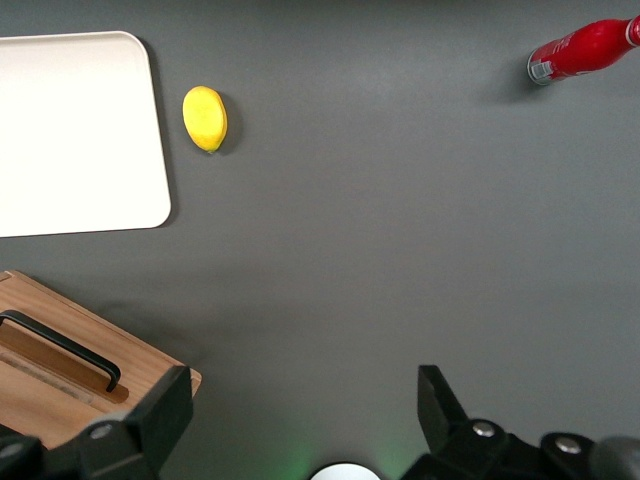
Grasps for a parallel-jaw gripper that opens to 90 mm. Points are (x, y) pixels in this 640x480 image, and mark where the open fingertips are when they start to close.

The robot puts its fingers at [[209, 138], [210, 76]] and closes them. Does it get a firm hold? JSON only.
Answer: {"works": false, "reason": "finger_hits_object"}

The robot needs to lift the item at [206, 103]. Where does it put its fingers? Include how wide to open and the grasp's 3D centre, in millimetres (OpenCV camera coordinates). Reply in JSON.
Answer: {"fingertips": [[177, 113], [240, 117]], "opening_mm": 87, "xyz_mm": [-162, -176, 539]}

